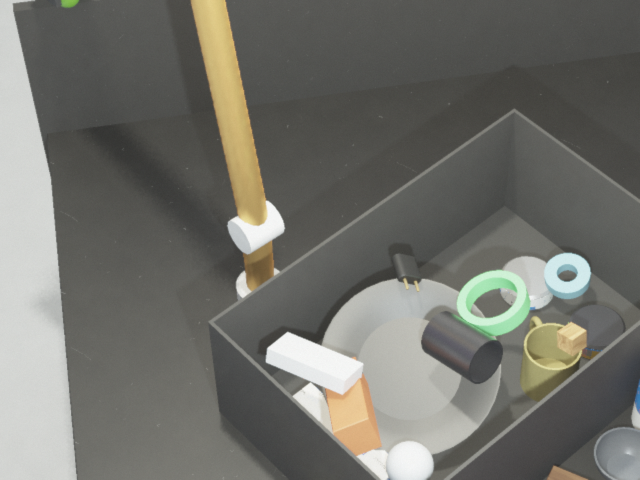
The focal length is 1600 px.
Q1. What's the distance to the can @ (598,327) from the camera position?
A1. 240 cm

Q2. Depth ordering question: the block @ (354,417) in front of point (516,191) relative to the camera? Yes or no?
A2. yes

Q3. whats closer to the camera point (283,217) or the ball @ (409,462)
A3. the ball @ (409,462)

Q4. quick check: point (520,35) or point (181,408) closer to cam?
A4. point (181,408)

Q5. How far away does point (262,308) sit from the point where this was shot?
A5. 226 cm

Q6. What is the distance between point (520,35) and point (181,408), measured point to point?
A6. 90 cm

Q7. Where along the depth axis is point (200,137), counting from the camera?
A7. 272 cm

